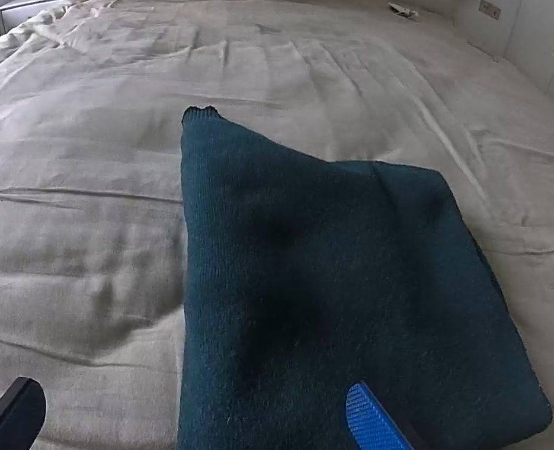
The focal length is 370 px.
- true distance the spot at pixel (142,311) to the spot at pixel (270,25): 0.810 meters.
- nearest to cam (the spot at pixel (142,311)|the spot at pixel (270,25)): The spot at pixel (142,311).
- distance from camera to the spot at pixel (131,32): 0.649 meters.
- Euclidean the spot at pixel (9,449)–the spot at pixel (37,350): 0.156 meters.
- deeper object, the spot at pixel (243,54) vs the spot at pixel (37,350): The spot at pixel (243,54).
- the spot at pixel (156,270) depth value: 0.251 meters.
